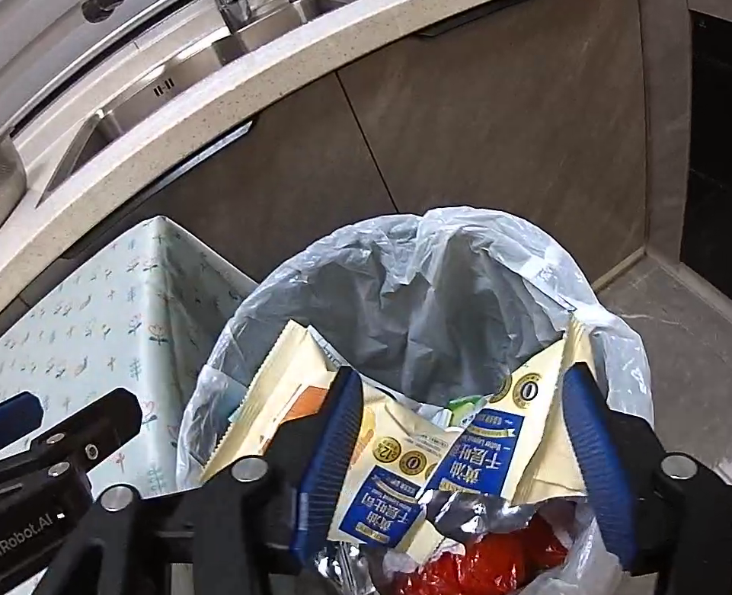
1. how far away is the point at (268,300) from the camera in this shot
Answer in millimetres.
about 299 mm
2. how far away is the point at (631,410) from the camera in this shot
Answer in millimetres.
about 167 mm
3. how far away is the point at (560,293) from the camera in this shot
Answer in millimetres.
about 207 mm
4. how far away is the point at (174,526) from the camera in this shot
Answer in millimetres.
about 76 mm
5. how far away is the point at (535,271) from the camera in this shot
Answer in millimetres.
about 220 mm
6. how far away is the point at (613,94) from the camera in this shot
Answer in millimetres.
about 657 mm
